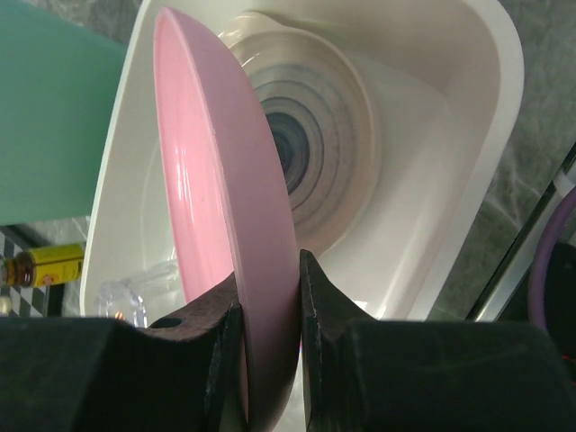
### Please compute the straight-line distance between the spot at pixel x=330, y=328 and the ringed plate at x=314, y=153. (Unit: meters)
0.208 meters

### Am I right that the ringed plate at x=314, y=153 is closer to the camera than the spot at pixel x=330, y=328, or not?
no

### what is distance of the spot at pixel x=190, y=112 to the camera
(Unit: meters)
0.230 meters

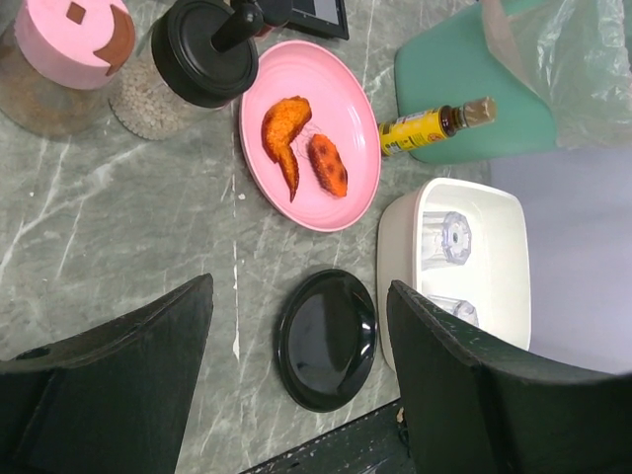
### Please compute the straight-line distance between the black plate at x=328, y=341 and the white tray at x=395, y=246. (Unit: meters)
0.136 meters

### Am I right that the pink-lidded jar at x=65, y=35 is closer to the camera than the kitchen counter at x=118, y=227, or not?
yes

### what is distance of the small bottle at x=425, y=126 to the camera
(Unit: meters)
0.446 meters

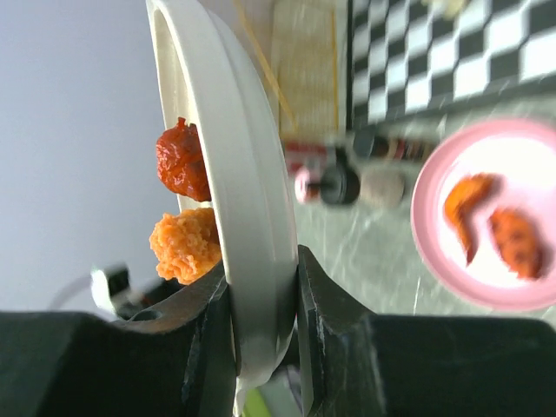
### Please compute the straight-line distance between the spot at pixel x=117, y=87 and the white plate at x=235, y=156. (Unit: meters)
0.748 meters

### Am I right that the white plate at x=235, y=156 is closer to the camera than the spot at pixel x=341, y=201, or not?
yes

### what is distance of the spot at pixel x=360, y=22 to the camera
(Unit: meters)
0.526 meters

